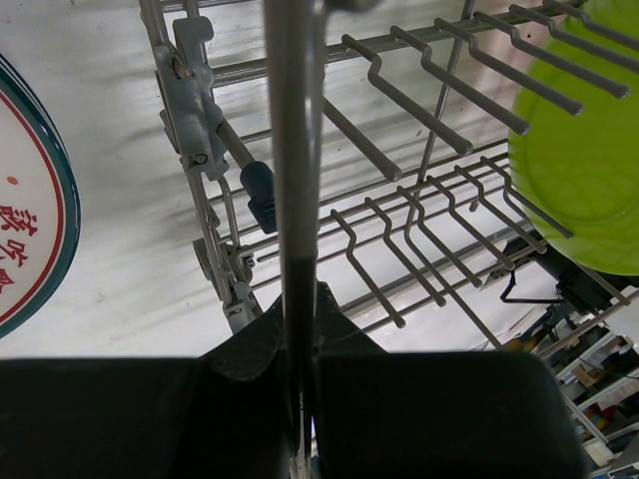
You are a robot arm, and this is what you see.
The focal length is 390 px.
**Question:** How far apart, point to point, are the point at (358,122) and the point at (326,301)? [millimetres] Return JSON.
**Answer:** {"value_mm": 171}

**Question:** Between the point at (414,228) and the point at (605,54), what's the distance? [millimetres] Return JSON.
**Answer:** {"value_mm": 204}

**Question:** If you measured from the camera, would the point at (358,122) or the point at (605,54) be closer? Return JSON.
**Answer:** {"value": "point at (605,54)"}

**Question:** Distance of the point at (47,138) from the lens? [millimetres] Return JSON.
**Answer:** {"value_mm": 136}

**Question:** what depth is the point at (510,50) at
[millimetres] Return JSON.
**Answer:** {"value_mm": 267}

